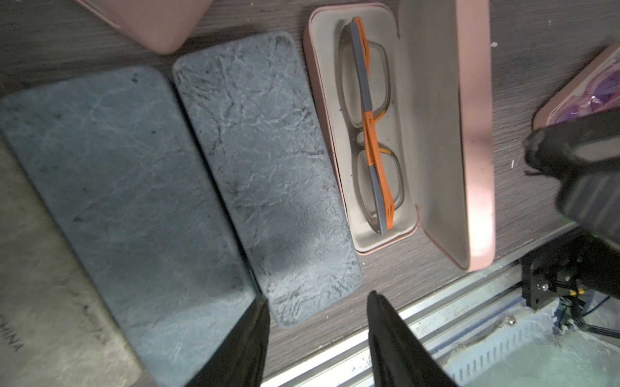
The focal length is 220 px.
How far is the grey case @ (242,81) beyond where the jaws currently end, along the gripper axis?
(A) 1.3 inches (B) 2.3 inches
B
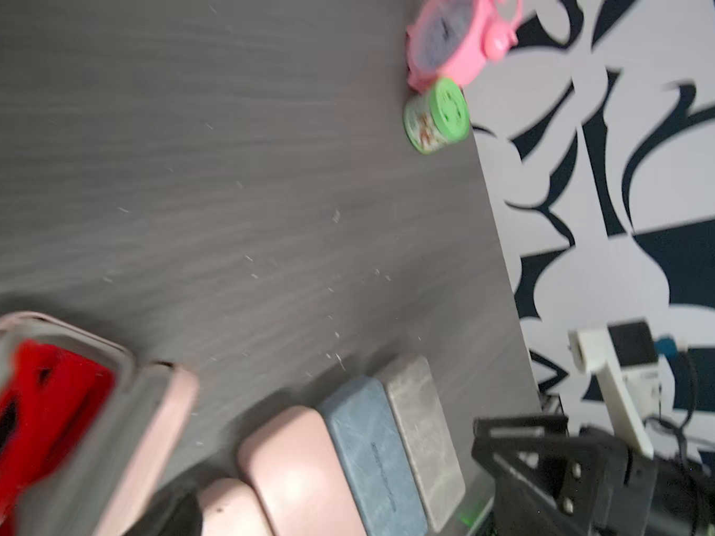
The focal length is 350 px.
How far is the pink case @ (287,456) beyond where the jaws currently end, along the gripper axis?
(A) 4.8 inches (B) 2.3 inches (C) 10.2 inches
A
